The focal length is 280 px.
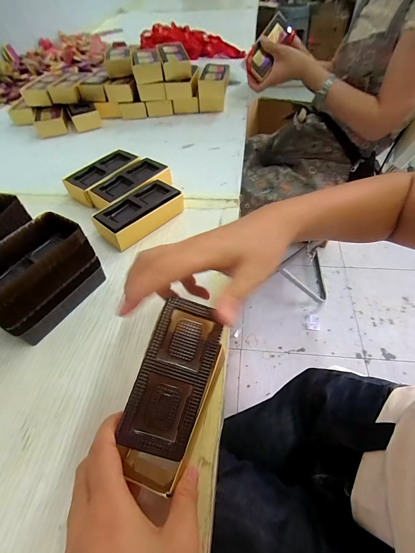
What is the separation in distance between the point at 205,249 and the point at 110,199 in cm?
27.0

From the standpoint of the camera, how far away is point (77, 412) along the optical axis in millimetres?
249

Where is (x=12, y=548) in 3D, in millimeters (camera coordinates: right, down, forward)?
(-136, 191, 186)

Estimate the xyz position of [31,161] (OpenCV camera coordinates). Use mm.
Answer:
(-345, -224, 576)

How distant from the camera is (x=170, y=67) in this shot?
58.5 centimetres

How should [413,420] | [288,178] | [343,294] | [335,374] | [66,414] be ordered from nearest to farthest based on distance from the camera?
[66,414] < [413,420] < [335,374] < [288,178] < [343,294]

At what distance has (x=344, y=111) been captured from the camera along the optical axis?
677mm

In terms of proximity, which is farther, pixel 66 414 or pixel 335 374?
pixel 335 374

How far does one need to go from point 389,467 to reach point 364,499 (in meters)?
0.043

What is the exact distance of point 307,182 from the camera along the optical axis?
2.561 feet

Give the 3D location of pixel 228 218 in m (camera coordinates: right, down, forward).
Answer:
(0.031, -0.083, 0.415)

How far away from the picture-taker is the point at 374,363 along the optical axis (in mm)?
979

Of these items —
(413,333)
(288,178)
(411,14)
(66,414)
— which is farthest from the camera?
(413,333)

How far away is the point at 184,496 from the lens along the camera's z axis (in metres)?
0.173

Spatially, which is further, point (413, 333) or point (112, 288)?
point (413, 333)

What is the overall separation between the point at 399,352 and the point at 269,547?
99.1 centimetres

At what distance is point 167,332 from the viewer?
0.706 ft

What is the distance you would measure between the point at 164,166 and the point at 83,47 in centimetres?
89.1

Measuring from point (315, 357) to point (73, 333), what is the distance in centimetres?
92.0

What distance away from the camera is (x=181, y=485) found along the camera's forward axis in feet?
0.594

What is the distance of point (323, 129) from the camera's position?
76.0 centimetres

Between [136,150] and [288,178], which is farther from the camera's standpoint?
[288,178]

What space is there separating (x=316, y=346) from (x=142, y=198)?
0.895 m
